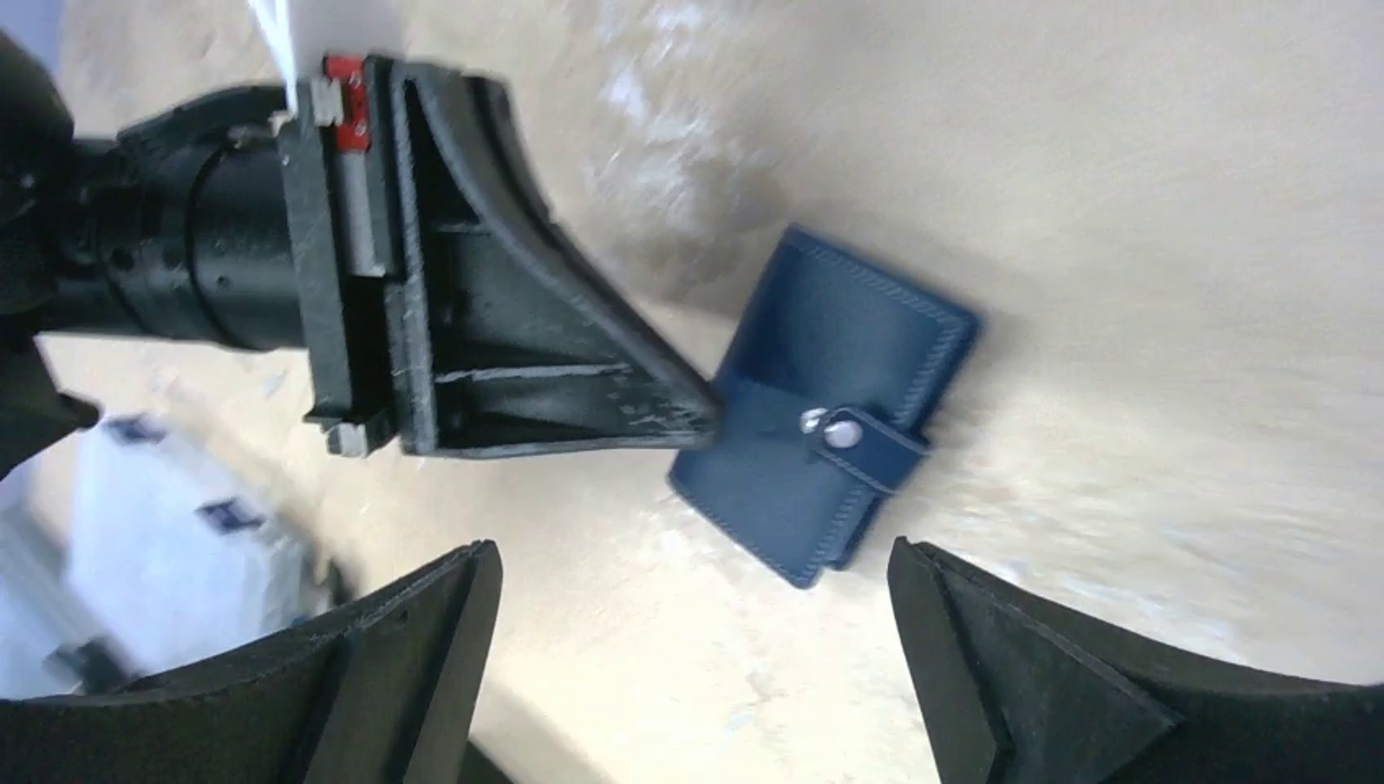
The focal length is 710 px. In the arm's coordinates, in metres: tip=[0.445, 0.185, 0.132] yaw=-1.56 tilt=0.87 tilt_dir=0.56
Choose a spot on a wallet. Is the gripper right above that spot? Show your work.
Wallet: pixel (852, 342)
Spot straight below the gripper: (848, 505)
Error right in the picture ≈ 0.000 m
Error up in the picture ≈ 0.052 m
Picture right, in the arm's axes = (cos(yaw), sin(yaw)) = (cos(-1.56), sin(-1.56)) = (0.011, -1.000)
Picture up, in the arm's axes = (-sin(yaw), cos(yaw)) = (1.000, 0.011)
Move = error right * picture right + error up * picture up = 0.000 * (0.011, -1.000) + 0.052 * (1.000, 0.011) = (0.052, 0.001) m
Goal = tip + move = (0.445, 0.185) + (0.052, 0.001) = (0.497, 0.186) m
Length of the move = sqrt(0.052^2 + 0.001^2) = 0.052 m
Lined up (within 0.02 m)? 0.052 >= 0.02, so no
